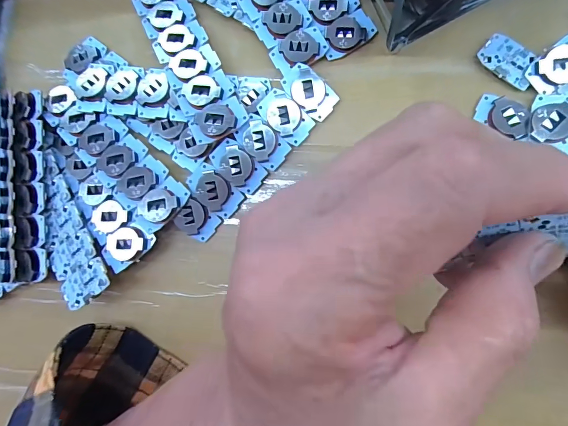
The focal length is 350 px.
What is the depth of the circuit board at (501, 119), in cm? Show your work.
Opposite edges: (475, 106), (529, 133)
Real size ≈ 2.9 cm
Apparent size = √((529 - 475)² + (133 - 106)²) = 60 px
Distance from the camera = focal length × real size / apparent size = 350 × 2.9 / 60 = 16.9 cm
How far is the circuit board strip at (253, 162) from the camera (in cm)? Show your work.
Opposite edges: (315, 73), (174, 223)
Real size ≈ 10.8 cm
Apparent size = √((315 - 174)² + (223 - 73)²) = 206 px
Distance from the camera = focal length × real size / apparent size = 350 × 10.8 / 206 = 18.3 cm
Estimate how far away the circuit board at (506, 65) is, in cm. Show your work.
Opposite edges: (477, 51), (529, 86)
Real size ≈ 3.0 cm
Apparent size = √((529 - 477)² + (86 - 51)²) = 63 px
Distance from the camera = focal length × real size / apparent size = 350 × 3.0 / 63 = 16.7 cm
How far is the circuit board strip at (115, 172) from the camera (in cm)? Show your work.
Opposite edges: (62, 121), (163, 226)
Real size ≈ 7.9 cm
Apparent size = √((163 - 62)² + (226 - 121)²) = 146 px
Distance from the camera = focal length × real size / apparent size = 350 × 7.9 / 146 = 18.9 cm
